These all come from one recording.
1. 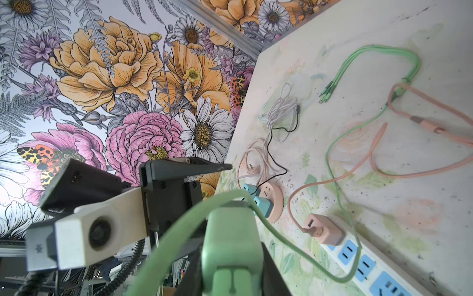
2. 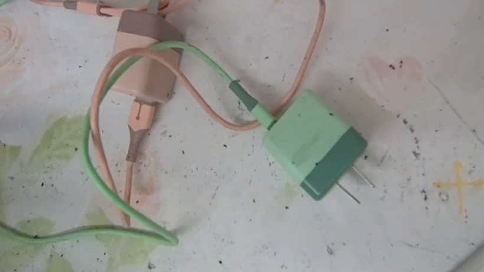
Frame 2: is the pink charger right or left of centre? left
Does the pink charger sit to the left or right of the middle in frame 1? right
